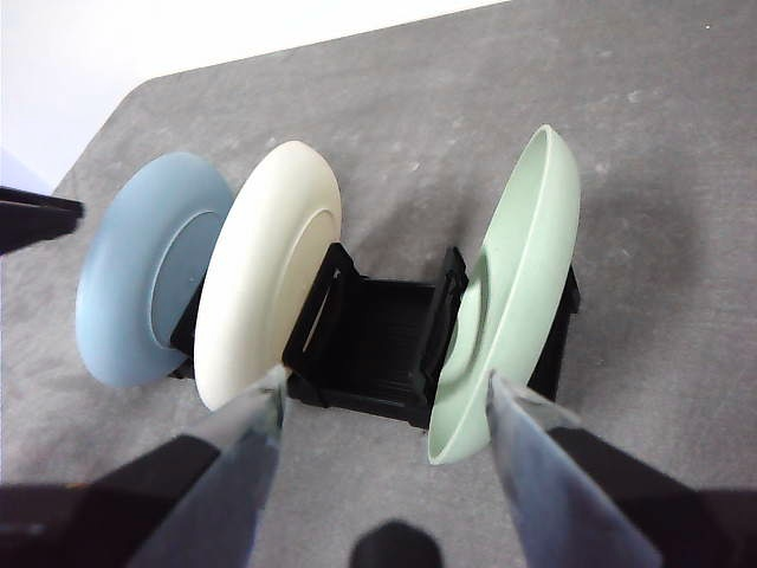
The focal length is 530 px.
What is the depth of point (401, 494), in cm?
36.5
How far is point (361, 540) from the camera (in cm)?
35.9
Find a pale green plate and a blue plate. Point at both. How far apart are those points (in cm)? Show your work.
Pale green plate: at (511, 298), depth ≈ 21.5 cm
Blue plate: at (148, 257), depth ≈ 38.1 cm
Difference in the image plane ≈ 22.1 cm
Depth difference = 38.1 − 21.5 = 16.6 cm
Distance = √(difference in the image plane² + depth difference²) = √(22.1² + 16.6²) = 27.6 cm
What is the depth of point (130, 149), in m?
0.83
